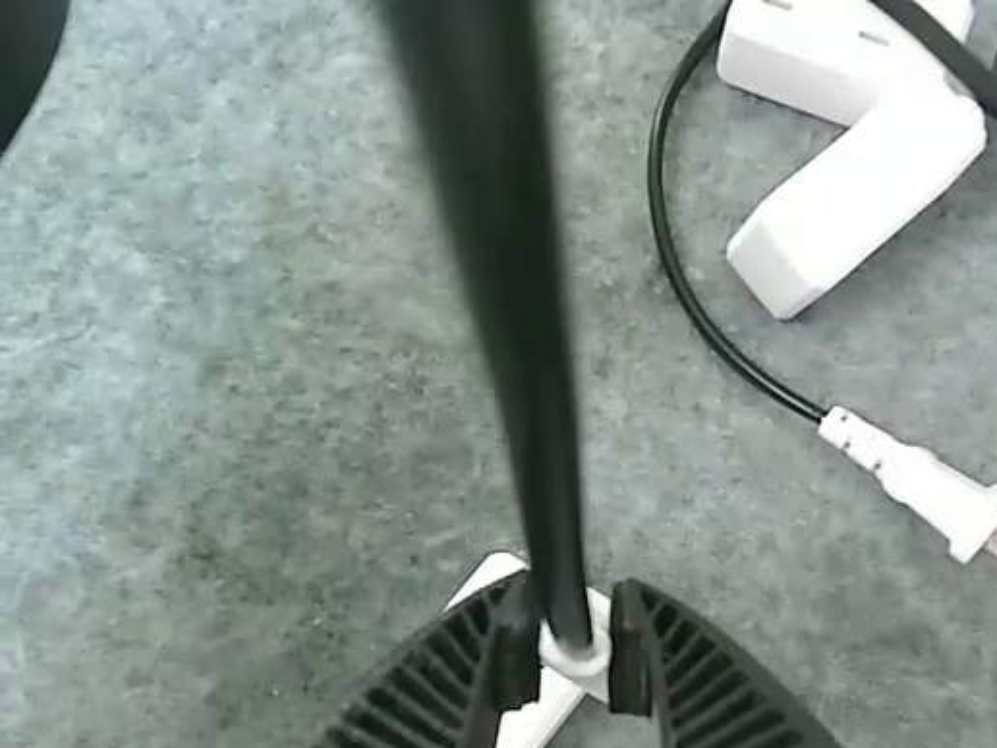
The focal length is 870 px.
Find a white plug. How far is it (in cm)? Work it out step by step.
Pixel: (831, 58)
Edges: (719, 62), (938, 62)
Apparent size = 938 - 719 = 219 px
True size ≈ 4.7 cm
Depth = focal length * true size / apparent size = 870 * 4.7 / 219 = 18.7 cm
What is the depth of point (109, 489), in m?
0.197
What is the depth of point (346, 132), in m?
0.212
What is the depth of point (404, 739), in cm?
9.5
